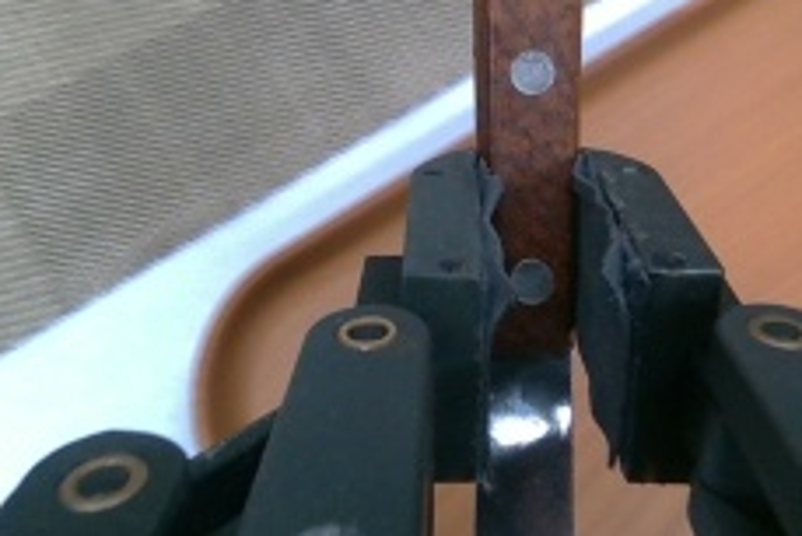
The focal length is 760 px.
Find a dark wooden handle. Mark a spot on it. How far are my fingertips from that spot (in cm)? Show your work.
Where the fingertips would meet: pixel (516, 257), depth ≈ 11.4 cm
Dark wooden handle: pixel (537, 173), depth ≈ 9.8 cm
Forward = object depth − fingertip depth = 9.8 − 11.4 = -1.6 cm
Right of the fingertips ≈ 0.1 cm
Down from the fingertips ≈ -1.2 cm
Straight-line distance = √(forward² + right² + down²) = √((-1.6)² + 0.1² + (-1.2)²) = 2.0 cm
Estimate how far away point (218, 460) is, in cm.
6.8
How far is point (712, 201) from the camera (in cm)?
18.6
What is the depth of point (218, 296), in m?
0.17
